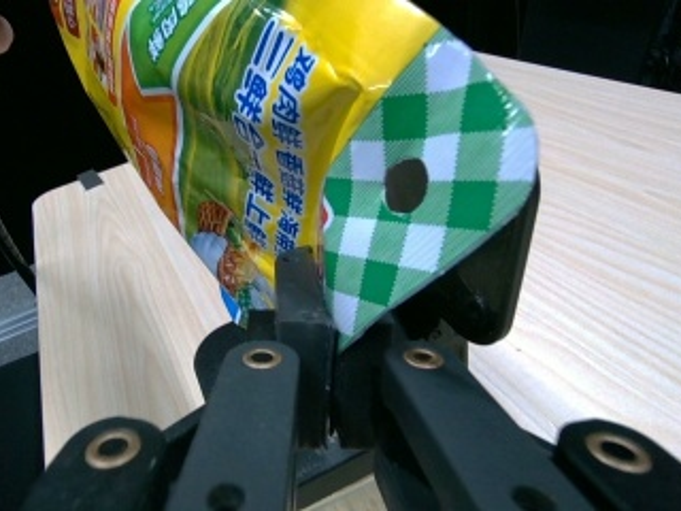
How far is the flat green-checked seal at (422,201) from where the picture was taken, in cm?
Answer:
6.8
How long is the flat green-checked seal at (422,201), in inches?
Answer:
1.6
